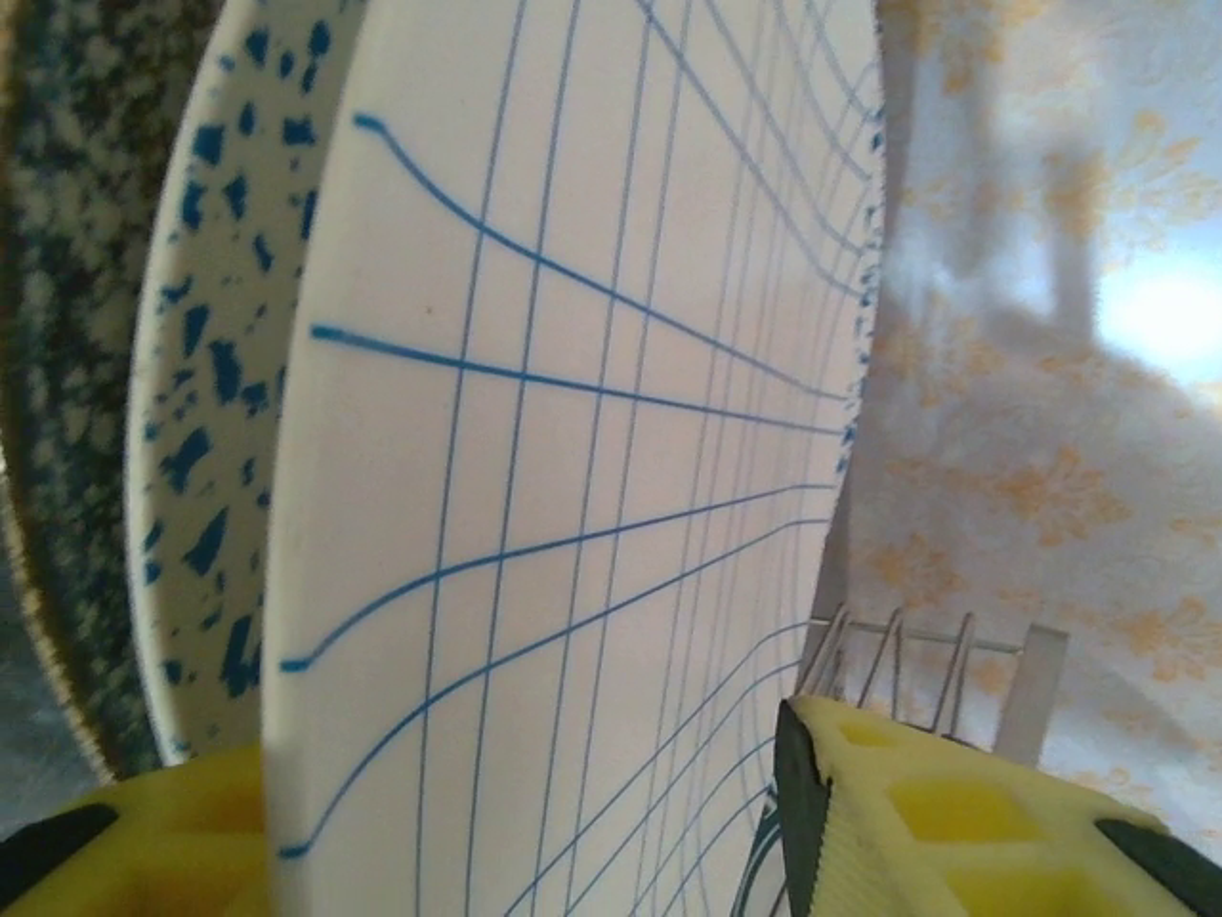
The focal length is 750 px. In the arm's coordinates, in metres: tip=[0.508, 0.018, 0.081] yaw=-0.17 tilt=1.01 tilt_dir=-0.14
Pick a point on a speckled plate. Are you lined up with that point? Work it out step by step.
Speckled plate: at (104, 71)
Going straight down, the gripper lands at: (402, 641)
Error right in the image ≈ -0.018 m
Error up in the image ≈ 0.076 m
Image right, in the arm's axes = (cos(yaw), sin(yaw)) = (cos(-0.17), sin(-0.17)) = (0.986, -0.169)
Image up, in the arm's axes = (-sin(yaw), cos(yaw)) = (0.169, 0.986)
Move = error right · image right + error up · image up = -0.018 · (0.986, -0.169) + 0.076 · (0.169, 0.986) = (-0.005, 0.078) m
Goal = tip + move = (0.508, 0.018) + (-0.005, 0.078) = (0.503, 0.096) m
Distance to move = √((-0.005)² + 0.078²) = 0.078 m
Lined up (within 0.02 m)? 0.078 ≥ 0.02, so no
